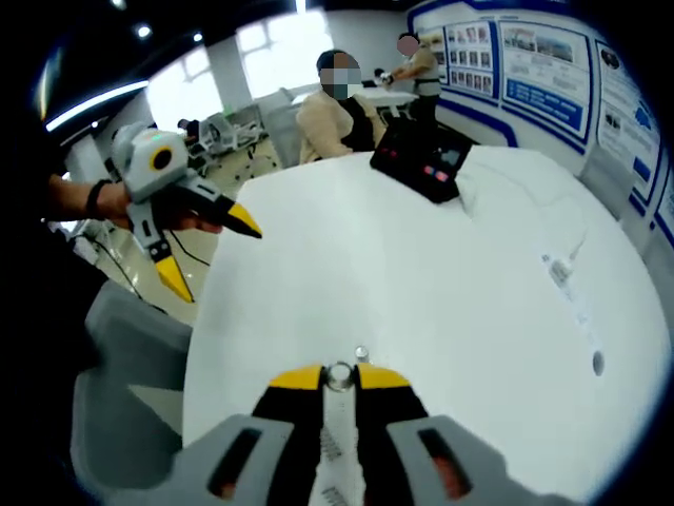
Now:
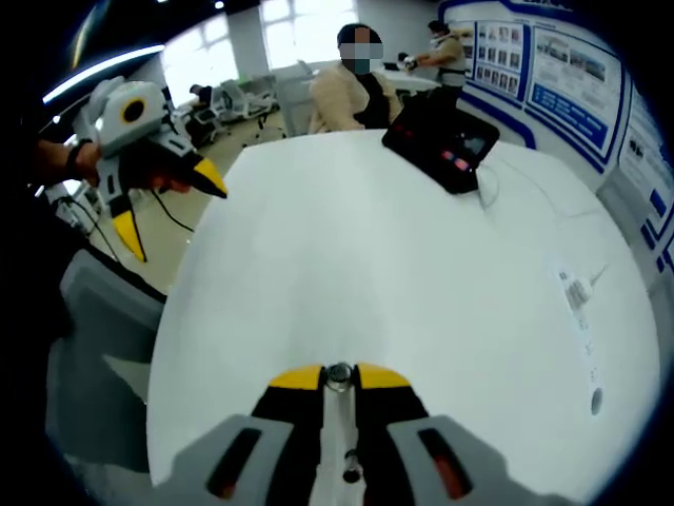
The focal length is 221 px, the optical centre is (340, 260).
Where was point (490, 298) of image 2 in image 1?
[478, 287]
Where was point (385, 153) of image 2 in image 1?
[374, 174]
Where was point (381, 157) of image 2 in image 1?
[370, 178]
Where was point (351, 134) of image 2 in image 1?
[341, 160]
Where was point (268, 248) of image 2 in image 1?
[284, 269]
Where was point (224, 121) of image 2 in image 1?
[214, 154]
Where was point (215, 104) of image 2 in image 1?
[203, 138]
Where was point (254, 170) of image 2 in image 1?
[258, 202]
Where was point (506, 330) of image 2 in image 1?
[495, 311]
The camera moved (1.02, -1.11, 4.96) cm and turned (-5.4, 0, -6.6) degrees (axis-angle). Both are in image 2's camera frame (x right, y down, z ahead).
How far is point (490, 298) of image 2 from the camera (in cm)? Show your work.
Match in image 1: (478, 287)
Lens distortion: too large to triangulate
Depth ~ 20.9 cm
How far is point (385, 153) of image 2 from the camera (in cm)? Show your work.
Match in image 1: (374, 174)
Lens distortion: too large to triangulate
Depth ~ 41.2 cm
